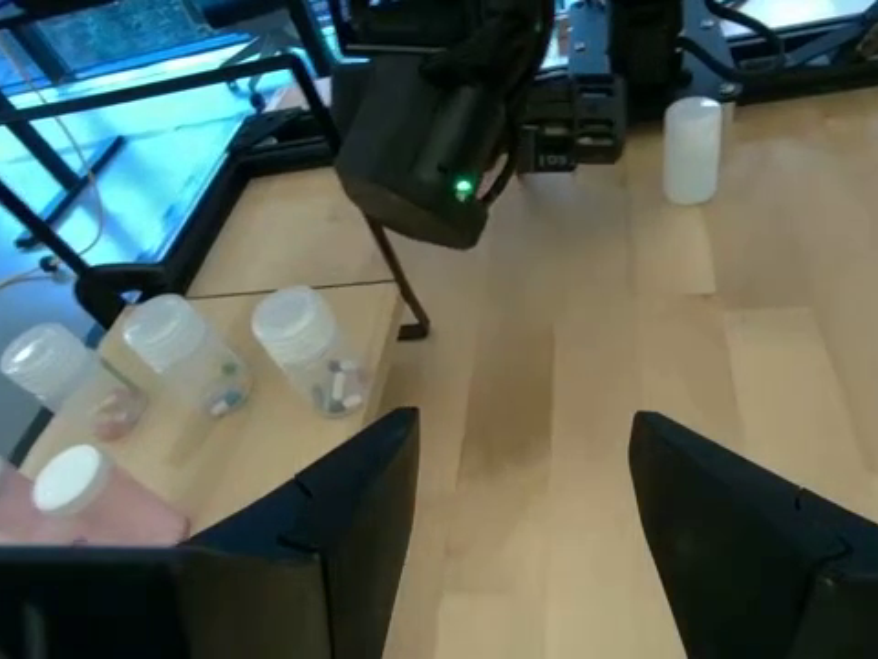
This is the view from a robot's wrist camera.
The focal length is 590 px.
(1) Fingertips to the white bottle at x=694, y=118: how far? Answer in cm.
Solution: around 31 cm
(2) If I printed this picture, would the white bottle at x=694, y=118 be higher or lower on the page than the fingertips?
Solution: higher
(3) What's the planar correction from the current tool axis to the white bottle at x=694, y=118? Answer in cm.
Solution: right: 12 cm and up: 6 cm
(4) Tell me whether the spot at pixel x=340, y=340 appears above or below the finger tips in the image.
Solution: above
